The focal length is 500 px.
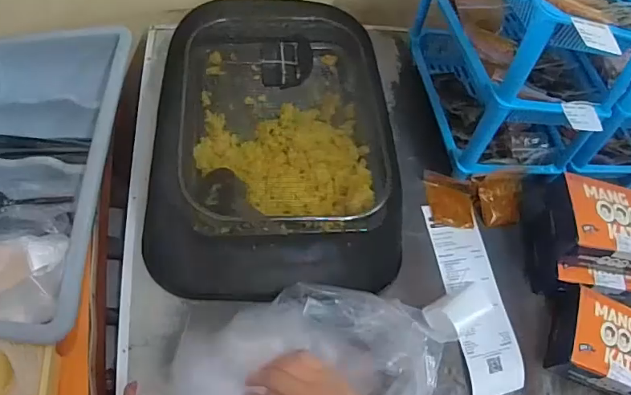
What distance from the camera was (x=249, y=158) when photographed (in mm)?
644

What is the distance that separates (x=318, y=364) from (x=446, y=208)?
0.36m

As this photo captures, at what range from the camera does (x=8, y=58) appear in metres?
0.67

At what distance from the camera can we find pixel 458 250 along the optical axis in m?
0.66

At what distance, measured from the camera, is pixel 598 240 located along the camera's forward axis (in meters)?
0.55

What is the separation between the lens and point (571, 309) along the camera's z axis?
0.59 m

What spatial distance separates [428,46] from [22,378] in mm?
805

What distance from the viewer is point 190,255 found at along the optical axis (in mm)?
600

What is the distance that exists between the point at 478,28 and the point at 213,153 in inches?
16.23

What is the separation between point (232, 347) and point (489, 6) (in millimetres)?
564

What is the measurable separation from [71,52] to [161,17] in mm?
217

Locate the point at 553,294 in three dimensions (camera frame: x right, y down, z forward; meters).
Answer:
(0.333, 0.127, 0.621)

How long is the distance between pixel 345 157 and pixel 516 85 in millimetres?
248

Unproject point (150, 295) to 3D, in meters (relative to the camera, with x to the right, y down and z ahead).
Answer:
(-0.199, 0.120, 0.573)

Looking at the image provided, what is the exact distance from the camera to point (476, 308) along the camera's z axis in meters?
0.61

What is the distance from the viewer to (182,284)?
1.914 feet

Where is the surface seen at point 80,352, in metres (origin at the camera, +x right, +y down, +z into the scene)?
(-0.280, 0.189, 0.532)

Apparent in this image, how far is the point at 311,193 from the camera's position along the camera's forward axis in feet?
2.11
